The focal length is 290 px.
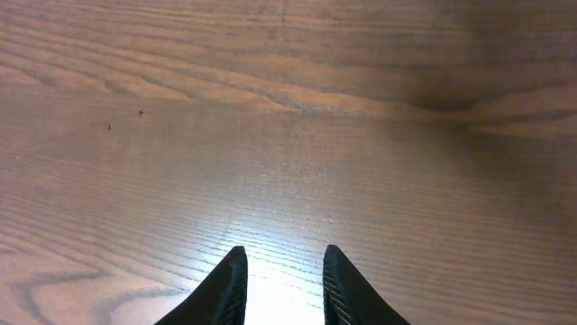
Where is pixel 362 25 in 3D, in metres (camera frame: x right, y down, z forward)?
(0.069, -0.120, 0.259)

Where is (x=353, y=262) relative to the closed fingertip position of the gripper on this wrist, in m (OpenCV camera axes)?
(0.058, 0.051, 0.153)

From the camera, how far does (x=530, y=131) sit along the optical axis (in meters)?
0.23

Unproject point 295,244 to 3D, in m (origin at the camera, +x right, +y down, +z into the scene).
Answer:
(0.008, 0.073, 0.257)

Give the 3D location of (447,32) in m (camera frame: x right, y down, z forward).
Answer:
(0.137, -0.108, 0.246)

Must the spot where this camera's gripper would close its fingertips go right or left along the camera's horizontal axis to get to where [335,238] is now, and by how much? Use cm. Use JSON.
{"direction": "right", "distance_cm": 4.3}

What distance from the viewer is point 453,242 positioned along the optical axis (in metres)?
0.23

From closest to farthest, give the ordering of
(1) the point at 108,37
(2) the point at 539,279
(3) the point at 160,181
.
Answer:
(2) the point at 539,279
(3) the point at 160,181
(1) the point at 108,37

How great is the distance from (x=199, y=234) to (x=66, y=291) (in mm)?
158

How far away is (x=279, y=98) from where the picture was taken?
0.27 meters

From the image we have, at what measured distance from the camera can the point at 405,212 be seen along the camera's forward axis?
24.3 centimetres

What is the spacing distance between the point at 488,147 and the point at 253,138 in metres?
0.20

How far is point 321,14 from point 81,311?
0.37 m

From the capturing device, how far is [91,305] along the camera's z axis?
289mm

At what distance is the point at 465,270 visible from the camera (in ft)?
0.76

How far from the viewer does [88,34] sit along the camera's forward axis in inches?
12.22

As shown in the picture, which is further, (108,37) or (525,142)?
(108,37)

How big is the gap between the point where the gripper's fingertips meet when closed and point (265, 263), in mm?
176

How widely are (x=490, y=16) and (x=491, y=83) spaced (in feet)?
0.18

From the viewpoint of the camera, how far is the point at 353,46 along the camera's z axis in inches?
10.21

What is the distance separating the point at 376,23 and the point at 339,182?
0.14m

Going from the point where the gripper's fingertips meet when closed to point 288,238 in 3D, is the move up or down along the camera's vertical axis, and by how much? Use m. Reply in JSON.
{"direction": "down", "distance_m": 0.034}

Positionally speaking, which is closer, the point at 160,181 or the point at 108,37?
the point at 160,181

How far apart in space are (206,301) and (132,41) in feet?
1.04

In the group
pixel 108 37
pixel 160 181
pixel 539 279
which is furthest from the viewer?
pixel 108 37

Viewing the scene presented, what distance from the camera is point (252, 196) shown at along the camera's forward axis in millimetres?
267

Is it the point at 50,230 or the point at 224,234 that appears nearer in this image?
the point at 224,234
